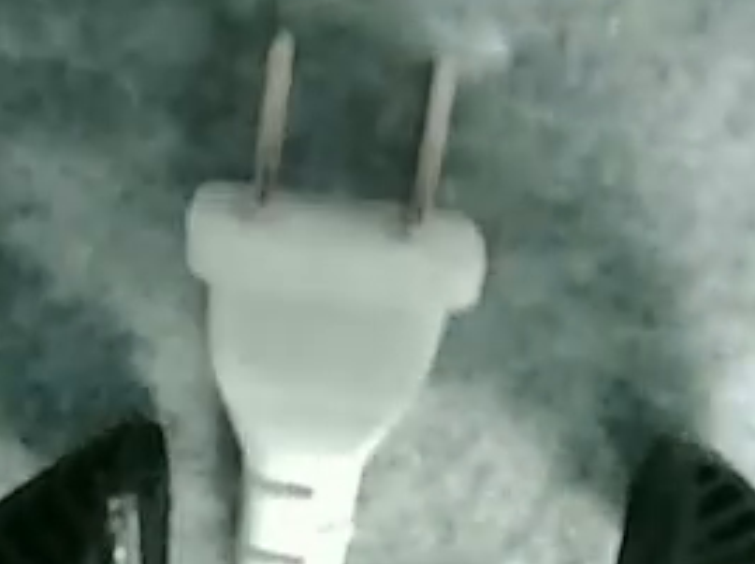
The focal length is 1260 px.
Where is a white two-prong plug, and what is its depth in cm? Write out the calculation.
Location: (335, 293)
Edge pixels: (208, 341), (472, 304)
Size in pixels = sqrt((472 - 208)^2 + (341 - 304)^2) = 267 px
Physical size: about 2.3 cm
Depth = focal length * physical size / size in pixels = 1260 * 2.3 / 267 = 10.9 cm
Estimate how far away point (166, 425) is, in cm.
11.5
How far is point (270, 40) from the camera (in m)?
0.101
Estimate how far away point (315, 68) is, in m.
0.101
